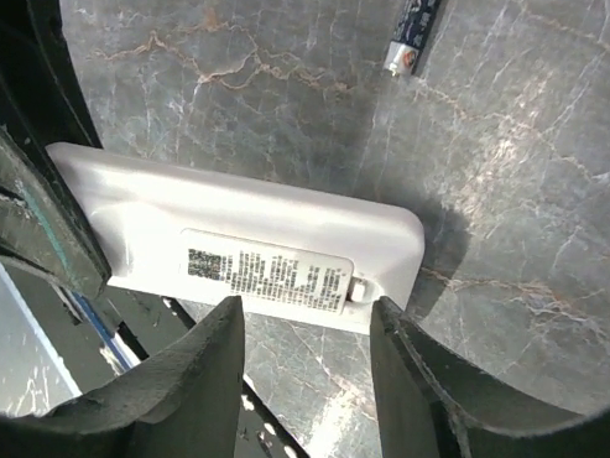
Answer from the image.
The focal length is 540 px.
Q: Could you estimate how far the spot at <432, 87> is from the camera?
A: 18.4 centimeters
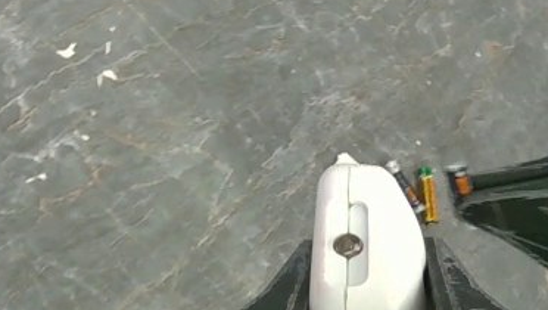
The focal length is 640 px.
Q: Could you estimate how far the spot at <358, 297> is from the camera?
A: 10.3 centimeters
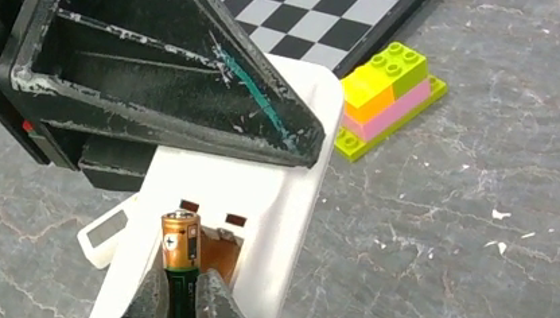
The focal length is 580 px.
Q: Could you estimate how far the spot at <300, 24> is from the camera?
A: 56.2 centimeters
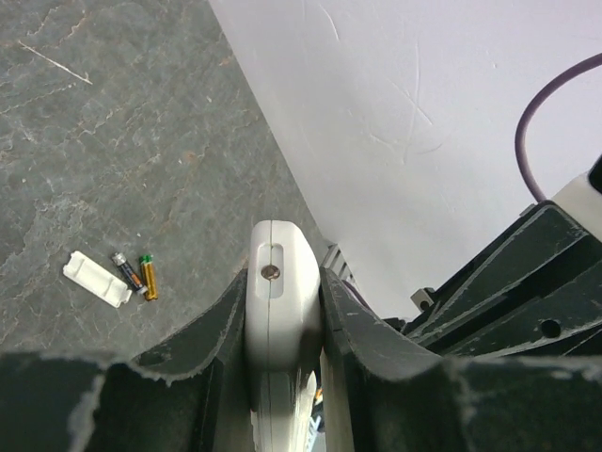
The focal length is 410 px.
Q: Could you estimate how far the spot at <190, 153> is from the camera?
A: 50.0 centimeters
